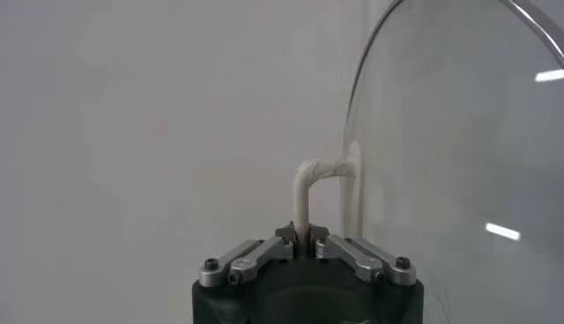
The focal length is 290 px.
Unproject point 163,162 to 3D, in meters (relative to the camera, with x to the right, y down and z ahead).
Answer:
(-0.240, -0.001, 0.579)

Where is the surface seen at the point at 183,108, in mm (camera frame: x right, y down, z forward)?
(-197, -107, 571)

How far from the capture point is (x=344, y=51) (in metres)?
0.566

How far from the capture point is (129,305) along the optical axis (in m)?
0.591

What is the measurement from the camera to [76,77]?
0.557m

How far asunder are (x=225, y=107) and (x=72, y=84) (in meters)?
0.298

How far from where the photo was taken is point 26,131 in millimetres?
561

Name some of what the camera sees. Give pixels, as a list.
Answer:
- cream-white bent handle (322, 176)

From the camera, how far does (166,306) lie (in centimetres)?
59.5

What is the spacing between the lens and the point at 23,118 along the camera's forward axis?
22.00 inches

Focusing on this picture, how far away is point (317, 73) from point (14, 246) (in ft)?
2.267

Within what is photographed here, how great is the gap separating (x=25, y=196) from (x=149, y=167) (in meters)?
0.248

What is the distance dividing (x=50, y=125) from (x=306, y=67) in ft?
1.688

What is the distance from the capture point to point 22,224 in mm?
570

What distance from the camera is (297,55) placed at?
0.566 m
